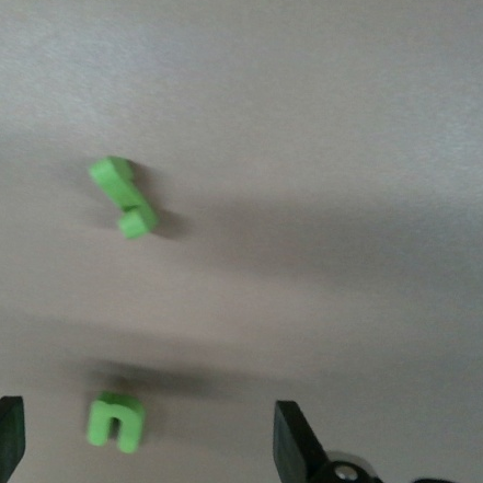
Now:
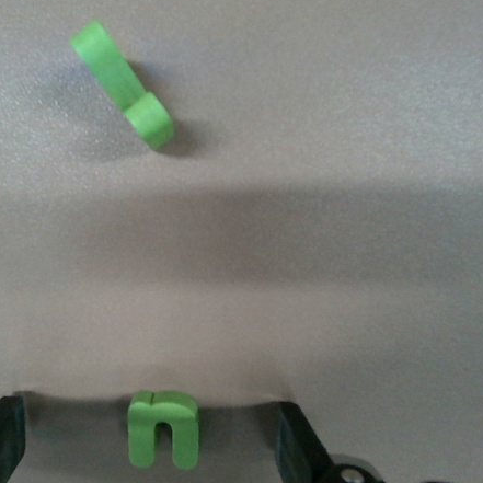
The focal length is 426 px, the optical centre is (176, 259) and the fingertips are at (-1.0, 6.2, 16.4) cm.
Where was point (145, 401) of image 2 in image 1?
[104, 401]
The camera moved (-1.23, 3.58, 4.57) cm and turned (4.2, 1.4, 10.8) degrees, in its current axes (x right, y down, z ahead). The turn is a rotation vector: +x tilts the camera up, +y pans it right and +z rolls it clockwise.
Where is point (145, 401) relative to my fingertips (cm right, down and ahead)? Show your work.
Same point in image 1: (104, 401)
Lens distortion: small
Without the rotation = (104, 401) rotated by (-4.2, -1.4, -10.8) degrees = (123, 450)
Shift in y = 450 - 401 = 49 px
Pixels from centre = 450 - 259 = 191 px
Depth = (focal length · move down - pixels from centre · move ahead) / shift = (426 · 3.58 - 191 · 4.57) / 49 = (1525.08 - 872.87) / 49 = 652.21 / 49 = 13.3 cm
Right of the camera = (x - centre x) · depth / focal length = (145 - 176) · 13.3 / 426 = -1.0 cm
Down from the camera = (y - centre y) · depth / focal length = (401 - 259) · 13.3 / 426 = 4.4 cm
Offset = (right, down, depth) - fingertips = (-1.0, 4.4, 13.3) - (-1.0, 6.2, 16.4) = (0.0, -1.8, -3.1) cm
Between the fingers? no
